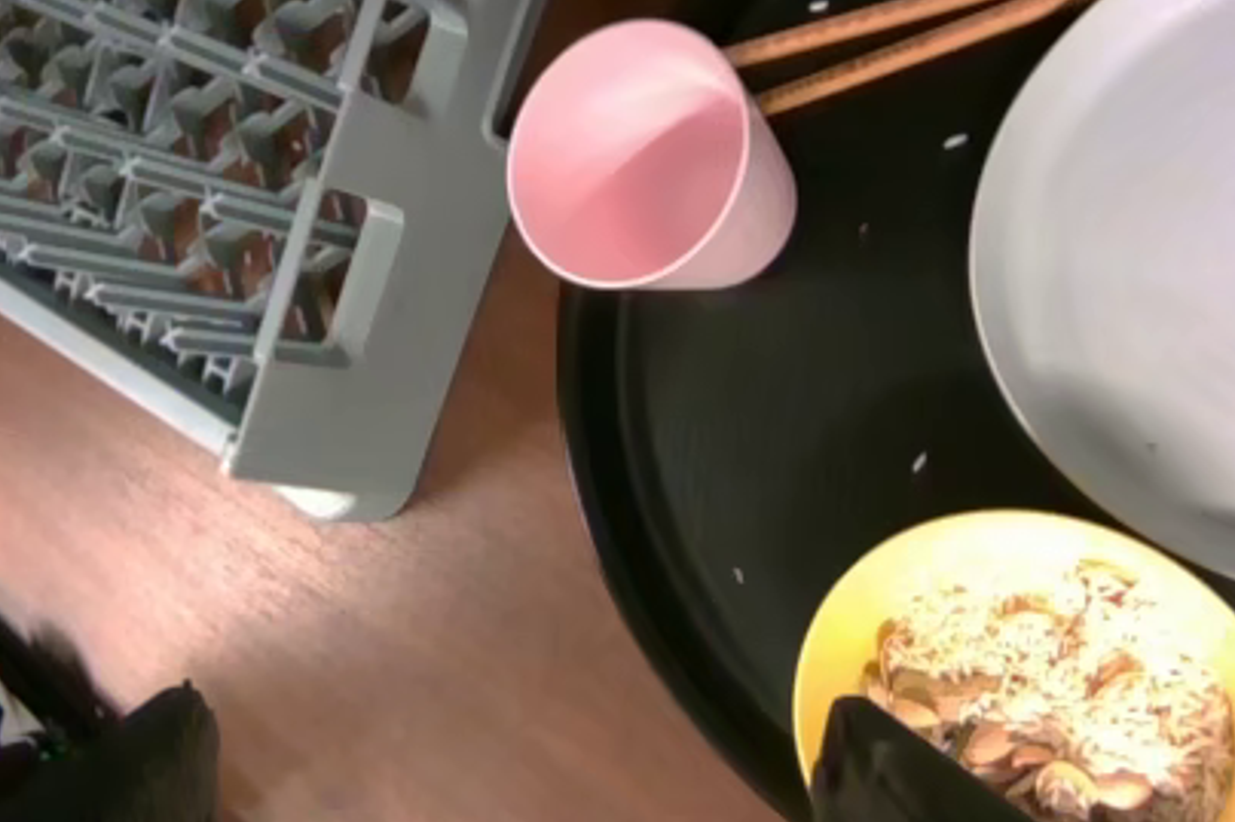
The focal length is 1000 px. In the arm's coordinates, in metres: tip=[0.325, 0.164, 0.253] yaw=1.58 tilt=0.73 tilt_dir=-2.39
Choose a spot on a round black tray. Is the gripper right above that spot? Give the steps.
Round black tray: pixel (793, 426)
Going straight down, the gripper lands at: (913, 556)
Gap right in the picture: about -0.044 m
Gap up in the picture: about 0.039 m
Picture right, in the arm's axes = (cos(yaw), sin(yaw)) = (cos(1.58), sin(1.58)) = (-0.009, 1.000)
Picture up, in the arm's axes = (-sin(yaw), cos(yaw)) = (-1.000, -0.009)
Move = gap right * picture right + gap up * picture up = -0.044 * (-0.009, 1.000) + 0.039 * (-1.000, -0.009) = (-0.039, -0.044) m
New position = tip + move = (0.325, 0.164) + (-0.039, -0.044) = (0.286, 0.120) m
Length of the move = sqrt((-0.039)^2 + (-0.044)^2) = 0.059 m
Lined up (within 0.02 m)? 0.059 >= 0.02, so no
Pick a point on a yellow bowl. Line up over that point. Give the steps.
Yellow bowl: pixel (982, 539)
Going straight down, the gripper lands at: (913, 556)
Gap right in the picture: about 0.018 m
Gap up in the picture: about 0.005 m
Picture right, in the arm's axes = (cos(yaw), sin(yaw)) = (cos(1.58), sin(1.58)) = (-0.009, 1.000)
Picture up, in the arm's axes = (-sin(yaw), cos(yaw)) = (-1.000, -0.009)
Move = gap right * picture right + gap up * picture up = 0.018 * (-0.009, 1.000) + 0.005 * (-1.000, -0.009) = (-0.005, 0.018) m
New position = tip + move = (0.325, 0.164) + (-0.005, 0.018) = (0.320, 0.182) m
Length of the move = sqrt((-0.005)^2 + 0.018^2) = 0.019 m
Lined up before the move (within 0.02 m)? 0.019 < 0.02, so yes
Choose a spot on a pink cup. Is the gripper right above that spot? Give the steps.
Pink cup: pixel (649, 166)
Going straight down, the gripper lands at: (913, 556)
Gap right in the picture: about -0.076 m
Gap up in the picture: about 0.124 m
Picture right, in the arm's axes = (cos(yaw), sin(yaw)) = (cos(1.58), sin(1.58)) = (-0.009, 1.000)
Picture up, in the arm's axes = (-sin(yaw), cos(yaw)) = (-1.000, -0.009)
Move = gap right * picture right + gap up * picture up = -0.076 * (-0.009, 1.000) + 0.124 * (-1.000, -0.009) = (-0.123, -0.077) m
New position = tip + move = (0.325, 0.164) + (-0.123, -0.077) = (0.202, 0.087) m
Length of the move = sqrt((-0.123)^2 + (-0.077)^2) = 0.145 m
Lined up (within 0.02 m)? 0.145 >= 0.02, so no
